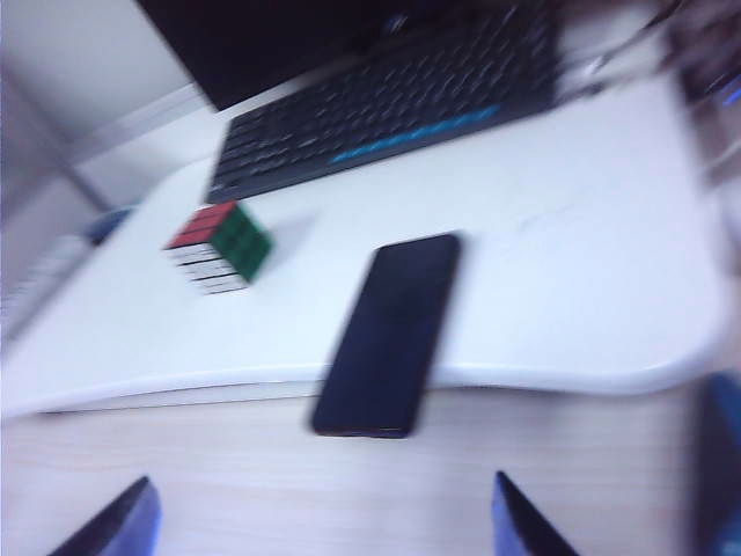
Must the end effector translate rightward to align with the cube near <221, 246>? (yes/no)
No.
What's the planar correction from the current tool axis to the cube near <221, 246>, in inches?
Left by 5.1 in; down by 5.1 in.
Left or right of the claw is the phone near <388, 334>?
Right.
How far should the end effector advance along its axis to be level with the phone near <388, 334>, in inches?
7.6 in.
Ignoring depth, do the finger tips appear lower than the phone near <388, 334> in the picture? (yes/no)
Yes.
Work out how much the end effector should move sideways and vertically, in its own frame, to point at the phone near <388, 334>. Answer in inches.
Right by 0.5 in; down by 4.5 in.
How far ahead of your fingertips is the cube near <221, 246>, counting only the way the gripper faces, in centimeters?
33.0 cm.
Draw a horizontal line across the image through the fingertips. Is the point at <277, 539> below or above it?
Below.
